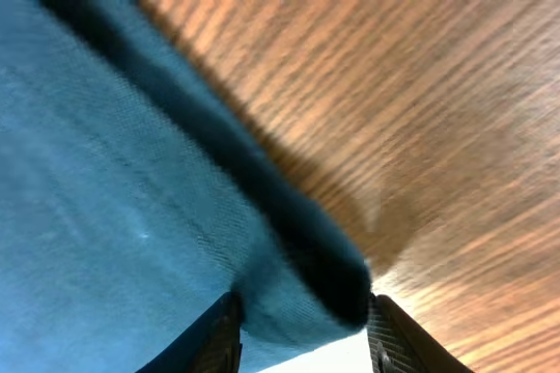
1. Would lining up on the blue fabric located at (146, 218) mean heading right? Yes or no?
no
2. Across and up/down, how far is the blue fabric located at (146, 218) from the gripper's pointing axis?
left: 4.7 cm, up: 2.3 cm
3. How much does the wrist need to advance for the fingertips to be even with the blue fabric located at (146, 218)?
1.1 cm
